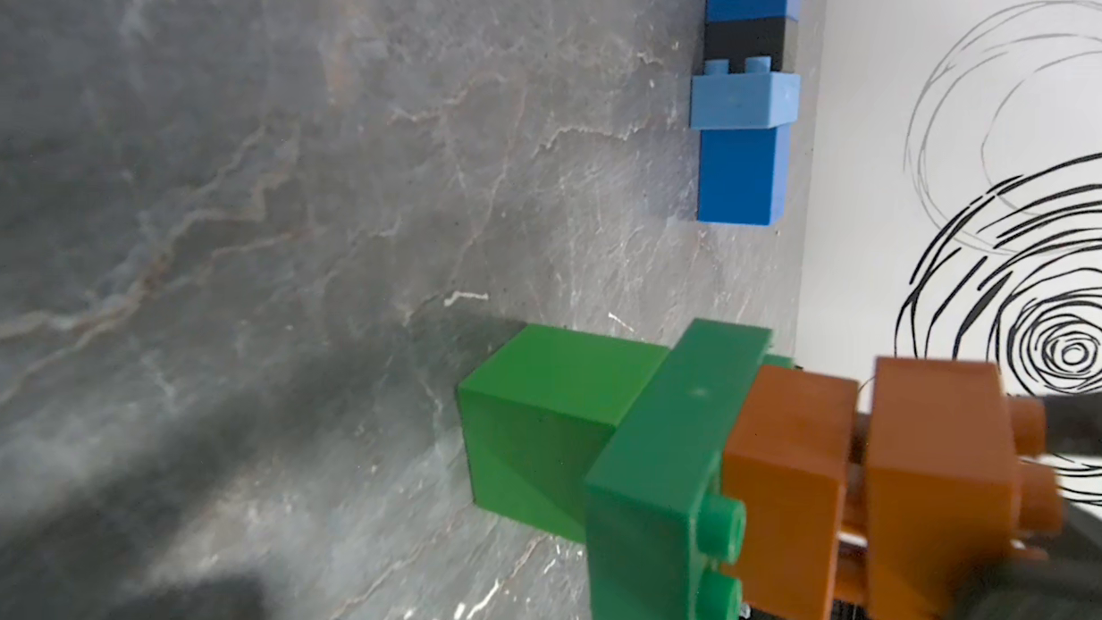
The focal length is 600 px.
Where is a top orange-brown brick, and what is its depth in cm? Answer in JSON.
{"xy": [932, 490], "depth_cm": 8.7}
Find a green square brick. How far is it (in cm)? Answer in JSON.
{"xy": [542, 423], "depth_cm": 12.4}
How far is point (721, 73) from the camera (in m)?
0.24
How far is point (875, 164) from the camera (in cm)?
59.2
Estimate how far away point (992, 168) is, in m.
0.55
